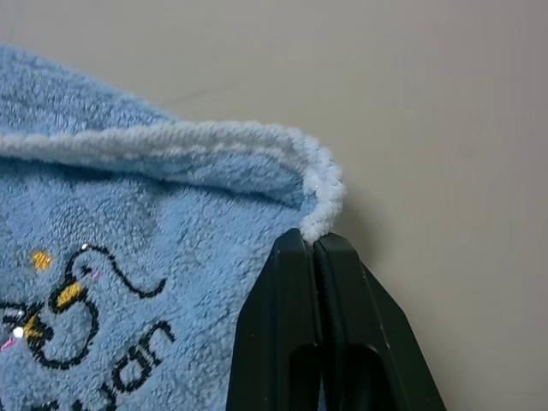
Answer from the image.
Tell me the distance between the camera and the spot at (177, 305). Measure in cm.
9.8

How much distance separates the camera from the spot at (336, 247)? Measure in cm.
7.9

Depth-wise, the spot at (87, 95) or the spot at (213, 380): which comes first?
spot at (213, 380)

Depth reading at the spot at (29, 365)? Measure in cm.
9.4

Does the gap between the lens and the spot at (119, 169) exceed 20 centimetres? (Y/N)
N

Work out how far the spot at (300, 235) is from the camera's viewpoint. Measure in cm.
8.5

